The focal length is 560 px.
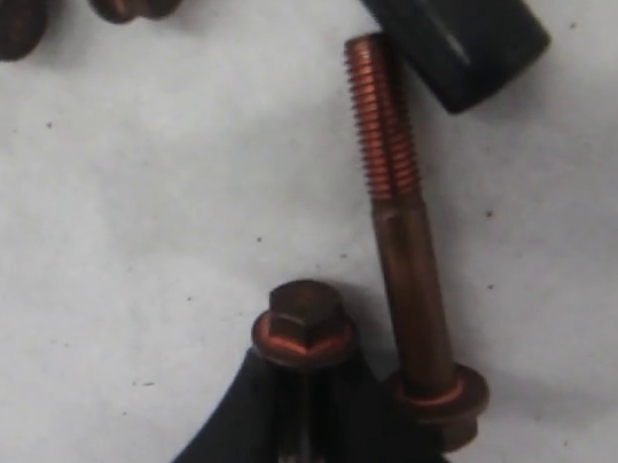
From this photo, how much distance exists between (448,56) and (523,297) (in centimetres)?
5.2

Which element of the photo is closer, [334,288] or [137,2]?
[137,2]

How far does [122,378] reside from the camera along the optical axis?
13.0 centimetres

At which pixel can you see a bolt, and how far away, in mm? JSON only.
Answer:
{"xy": [304, 326], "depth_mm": 98}

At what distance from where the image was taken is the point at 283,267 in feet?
0.375

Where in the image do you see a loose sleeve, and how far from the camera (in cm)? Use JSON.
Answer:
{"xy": [444, 13], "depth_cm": 7.7}

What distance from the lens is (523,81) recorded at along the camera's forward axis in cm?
9.6

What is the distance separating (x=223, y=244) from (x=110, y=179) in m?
0.026

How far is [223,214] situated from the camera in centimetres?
11.2

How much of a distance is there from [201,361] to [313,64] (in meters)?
0.068

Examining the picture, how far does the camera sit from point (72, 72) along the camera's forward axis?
0.107 m

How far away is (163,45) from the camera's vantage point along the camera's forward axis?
0.103m

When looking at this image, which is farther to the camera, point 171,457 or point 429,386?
point 171,457

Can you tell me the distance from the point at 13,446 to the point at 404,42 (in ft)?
0.438

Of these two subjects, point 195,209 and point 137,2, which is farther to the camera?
point 195,209

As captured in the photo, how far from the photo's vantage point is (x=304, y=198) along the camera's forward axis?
0.109 metres

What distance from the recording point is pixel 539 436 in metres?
0.119

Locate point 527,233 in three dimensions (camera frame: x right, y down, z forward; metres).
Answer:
(0.040, 0.000, 0.105)

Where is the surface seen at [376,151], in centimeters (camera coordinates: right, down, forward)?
(1.1, -1.3, 9.1)
